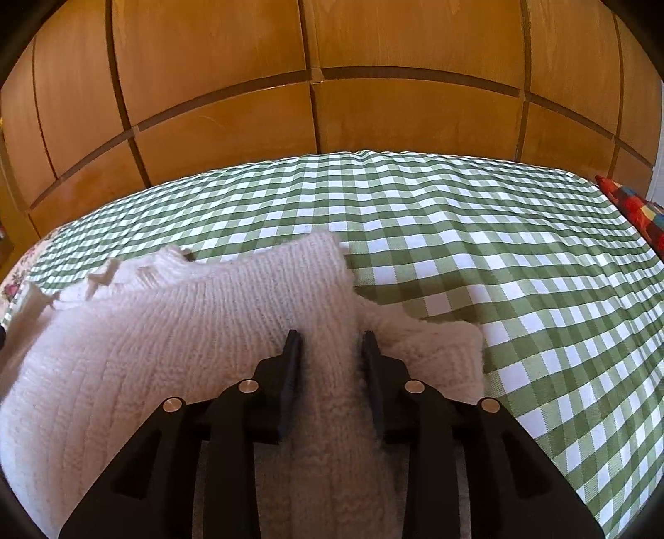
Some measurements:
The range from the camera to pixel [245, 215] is 256mm.
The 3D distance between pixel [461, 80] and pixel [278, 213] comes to 387mm.
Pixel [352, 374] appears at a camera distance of 99mm.
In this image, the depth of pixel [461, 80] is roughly 296mm.
